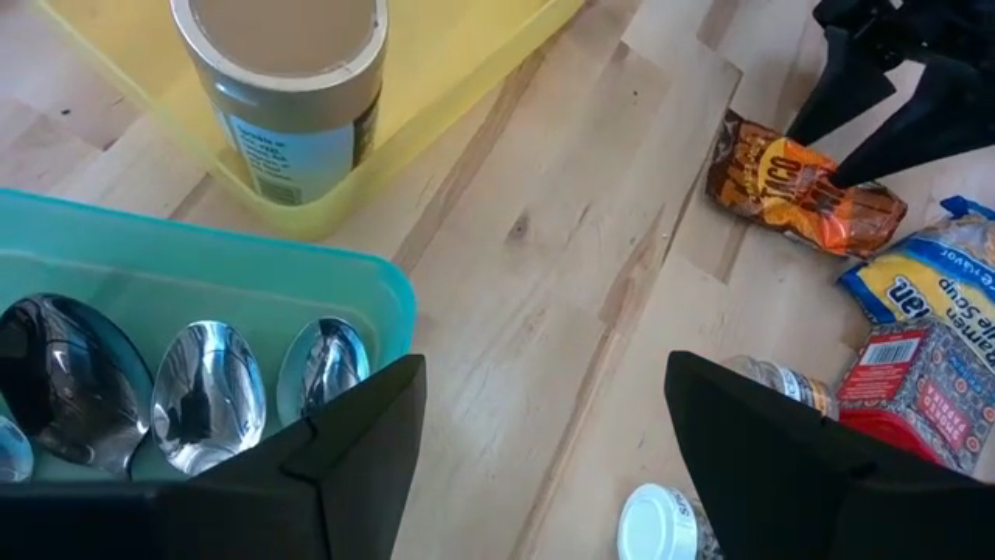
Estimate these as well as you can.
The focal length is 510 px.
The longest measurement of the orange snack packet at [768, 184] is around 13 centimeters.
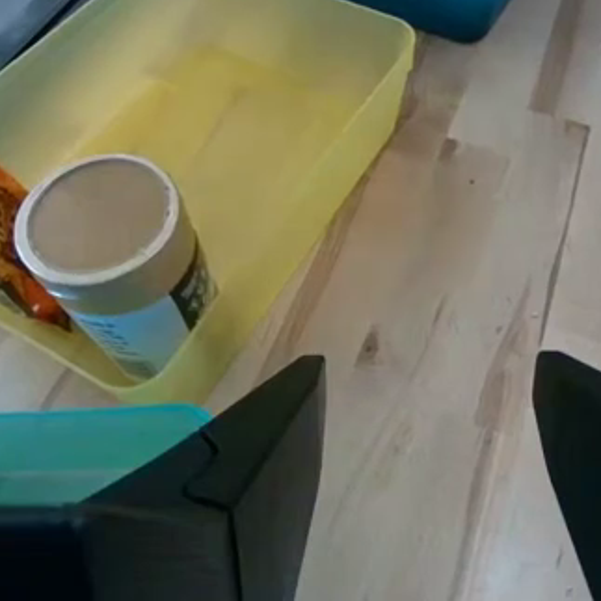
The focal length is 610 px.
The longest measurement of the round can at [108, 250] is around 8 centimeters.
